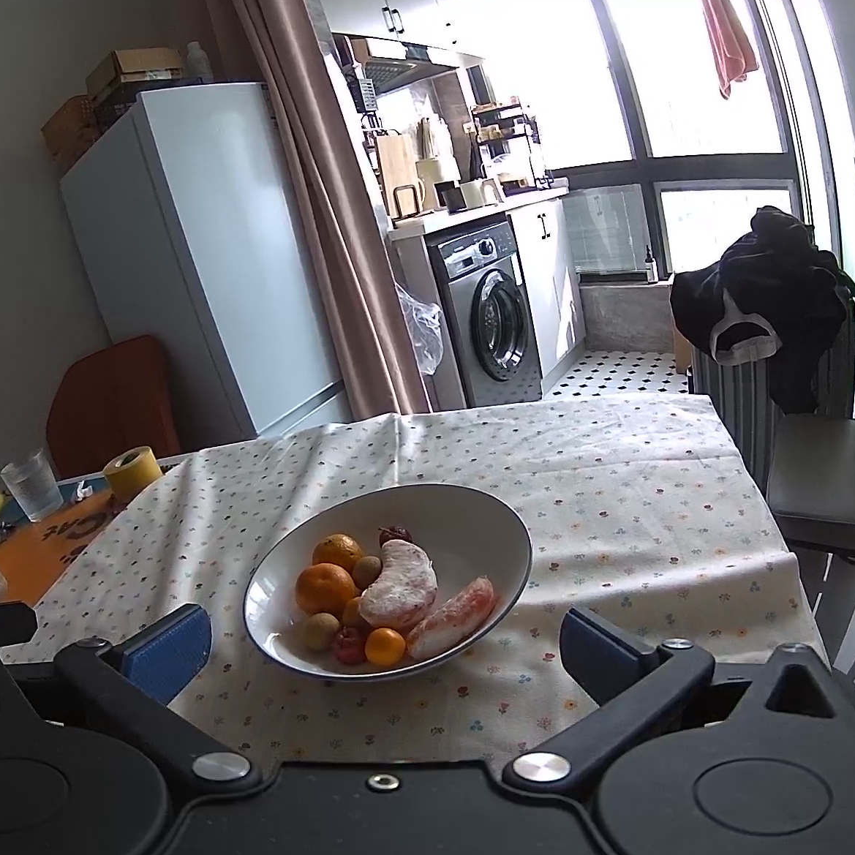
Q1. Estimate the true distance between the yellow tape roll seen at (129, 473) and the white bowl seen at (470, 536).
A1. 51.6 centimeters

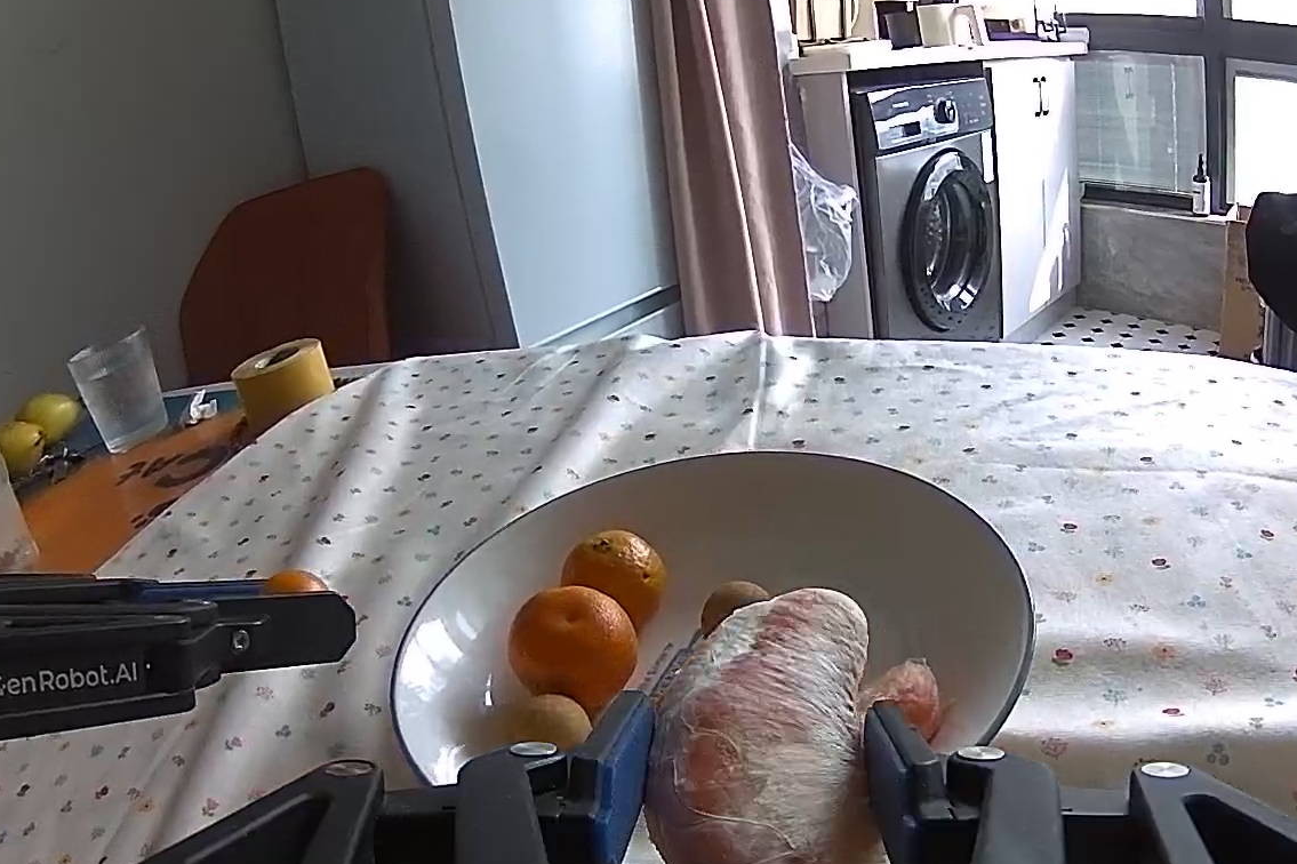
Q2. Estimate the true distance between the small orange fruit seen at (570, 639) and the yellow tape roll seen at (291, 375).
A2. 46.3 centimeters

